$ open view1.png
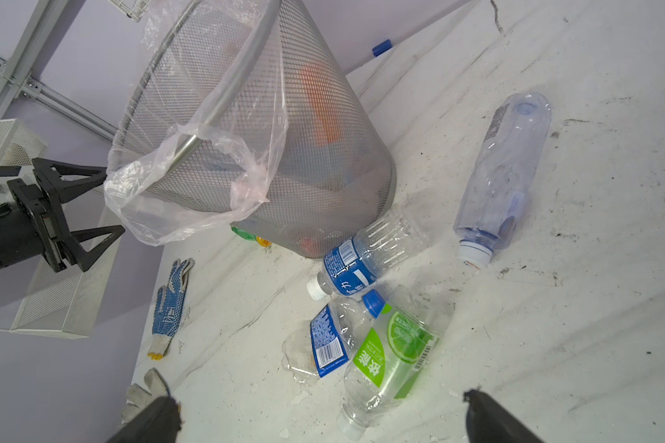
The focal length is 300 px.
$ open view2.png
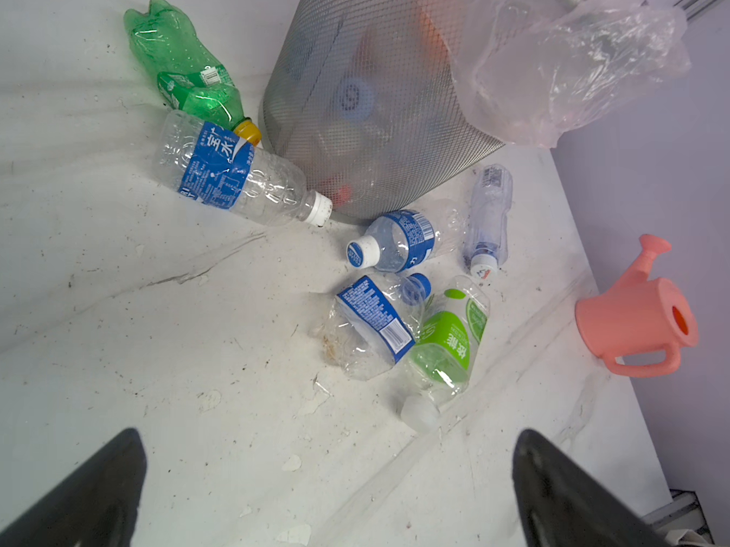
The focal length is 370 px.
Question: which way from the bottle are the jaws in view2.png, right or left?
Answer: Right.

